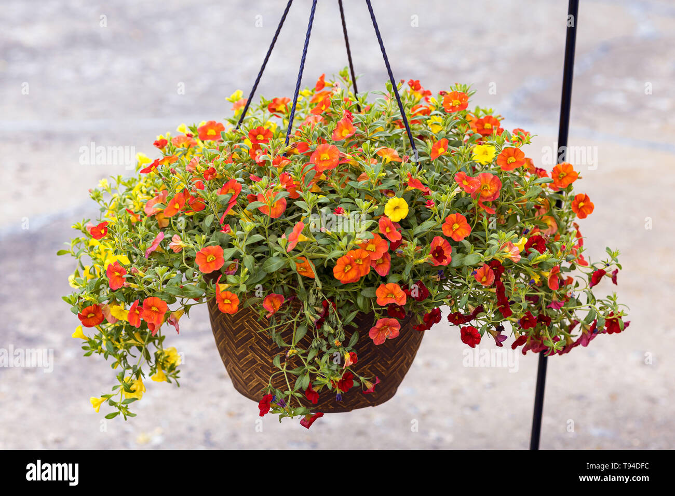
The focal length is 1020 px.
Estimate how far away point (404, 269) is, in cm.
111.2
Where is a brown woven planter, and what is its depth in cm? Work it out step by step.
Position in the image: (261, 354)
Edges: (218, 349), (407, 370)
Apparent size = √((407 - 218)² + (370 - 349)²) = 190 px
True size ≈ 22.1 cm
Depth = focal length × true size / apparent size = 1020 × 22.1 / 190 = 118.6 cm
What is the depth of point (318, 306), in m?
1.08
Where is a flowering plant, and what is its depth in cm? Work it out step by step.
Position in the image: (339, 240)
Edges: (59, 252), (614, 252)
Apparent size = 614 - 59 = 555 px
True size ≈ 61.8 cm
Depth = focal length × true size / apparent size = 1020 × 61.8 / 555 = 113.6 cm
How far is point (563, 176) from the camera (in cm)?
118.7
